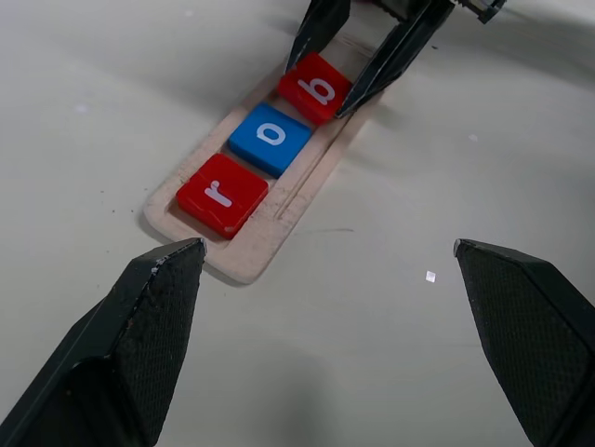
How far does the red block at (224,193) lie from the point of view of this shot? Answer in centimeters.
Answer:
16.3
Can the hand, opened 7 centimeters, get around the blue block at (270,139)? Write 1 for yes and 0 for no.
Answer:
1
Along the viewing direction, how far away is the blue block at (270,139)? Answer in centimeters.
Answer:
18.0
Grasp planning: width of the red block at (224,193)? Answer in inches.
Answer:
1.2
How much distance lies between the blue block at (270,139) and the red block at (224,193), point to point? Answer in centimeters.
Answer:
3.8
